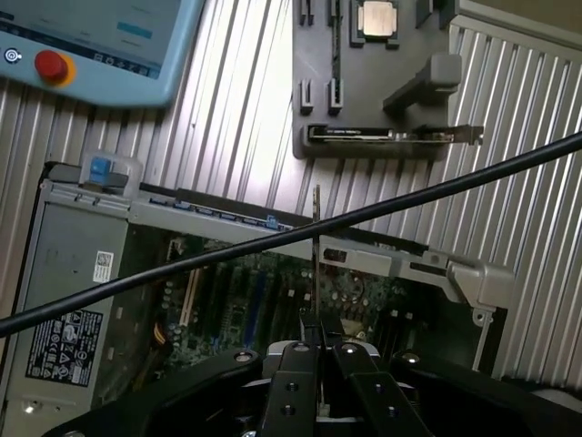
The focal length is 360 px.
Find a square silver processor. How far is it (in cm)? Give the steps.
Pixel: (376, 15)
Edge pixels: (358, 19), (396, 19)
Span in pixels = 396 - 358 = 38 px
True span ≈ 4.9 cm
Depth = focal length · true span / span in pixels = 360 · 4.9 / 38 = 46.4 cm
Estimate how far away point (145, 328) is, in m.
0.422
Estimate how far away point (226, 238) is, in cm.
29.5
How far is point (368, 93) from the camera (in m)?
0.461
